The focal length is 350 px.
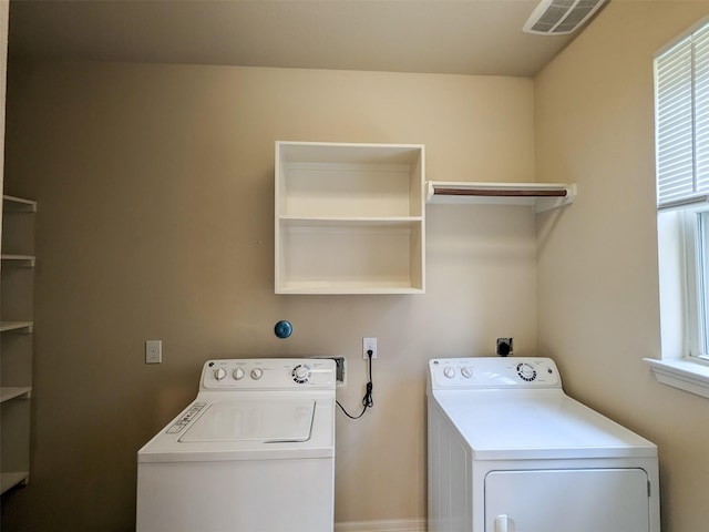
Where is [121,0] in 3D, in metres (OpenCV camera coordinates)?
(-0.95, -1.08, 1.42)

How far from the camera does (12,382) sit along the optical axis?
1.74m

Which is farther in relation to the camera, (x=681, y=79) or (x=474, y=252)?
(x=474, y=252)

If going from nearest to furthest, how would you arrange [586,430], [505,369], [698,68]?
[698,68]
[586,430]
[505,369]

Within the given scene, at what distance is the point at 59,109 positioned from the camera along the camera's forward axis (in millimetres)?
1802

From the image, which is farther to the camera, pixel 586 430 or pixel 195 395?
pixel 195 395

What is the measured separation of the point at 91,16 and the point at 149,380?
1696 mm

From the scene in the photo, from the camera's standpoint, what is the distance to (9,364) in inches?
68.4

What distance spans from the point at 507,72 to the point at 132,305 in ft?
7.74

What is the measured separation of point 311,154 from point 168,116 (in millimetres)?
804

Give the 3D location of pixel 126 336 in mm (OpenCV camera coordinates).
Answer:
(-1173, 363, 1796)

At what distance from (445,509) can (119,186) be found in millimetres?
2175

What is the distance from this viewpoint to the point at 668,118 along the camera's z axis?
1.16 m

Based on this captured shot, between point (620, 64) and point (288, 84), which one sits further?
point (288, 84)

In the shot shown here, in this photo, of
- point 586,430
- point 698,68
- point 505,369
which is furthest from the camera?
point 505,369

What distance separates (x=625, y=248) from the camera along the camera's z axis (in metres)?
1.33

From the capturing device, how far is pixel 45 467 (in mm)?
1768

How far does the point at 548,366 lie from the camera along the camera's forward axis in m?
1.72

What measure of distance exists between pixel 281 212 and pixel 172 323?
2.69ft

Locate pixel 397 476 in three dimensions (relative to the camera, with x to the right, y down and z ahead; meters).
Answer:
(0.23, 1.12, 1.86)

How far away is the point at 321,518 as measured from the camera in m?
1.10

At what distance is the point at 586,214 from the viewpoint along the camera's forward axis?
153cm

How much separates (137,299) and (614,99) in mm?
2335
